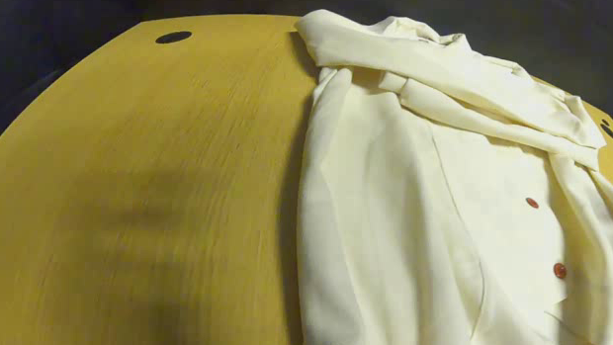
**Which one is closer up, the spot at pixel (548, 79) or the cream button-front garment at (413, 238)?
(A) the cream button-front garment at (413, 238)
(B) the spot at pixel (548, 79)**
A

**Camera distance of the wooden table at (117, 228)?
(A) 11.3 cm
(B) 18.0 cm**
B

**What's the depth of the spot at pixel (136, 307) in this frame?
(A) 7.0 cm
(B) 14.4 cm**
B

